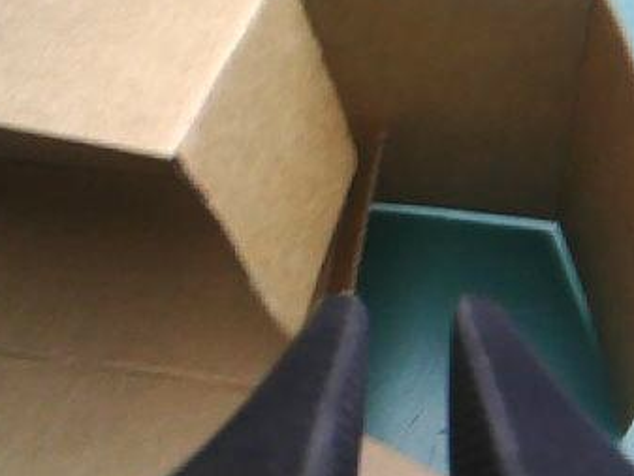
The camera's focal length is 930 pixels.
(1) Say whether the box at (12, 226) is less than 15 cm from the pincer tips. (yes/no)
Solution: no
